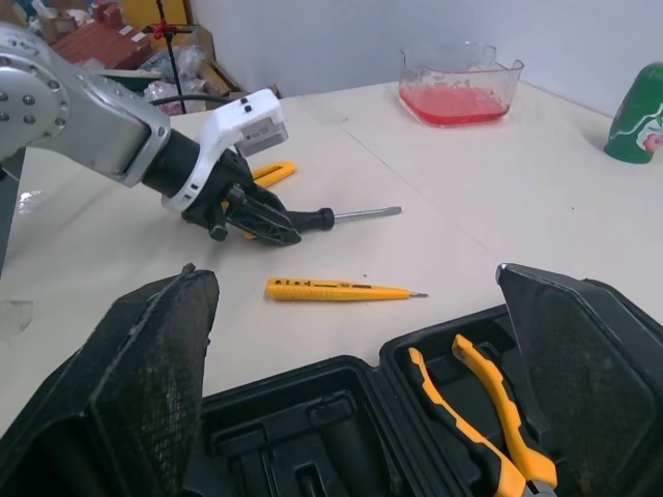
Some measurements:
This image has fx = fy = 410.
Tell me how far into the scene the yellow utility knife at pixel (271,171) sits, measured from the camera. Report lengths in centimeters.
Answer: 46.7 cm.
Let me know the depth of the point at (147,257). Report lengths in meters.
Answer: 0.356 m.
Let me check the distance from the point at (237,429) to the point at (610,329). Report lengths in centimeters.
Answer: 21.1 cm.
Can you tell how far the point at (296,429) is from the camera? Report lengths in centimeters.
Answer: 22.8 cm.
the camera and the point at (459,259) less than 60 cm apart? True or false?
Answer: True.
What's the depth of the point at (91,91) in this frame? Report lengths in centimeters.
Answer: 25.7 cm.
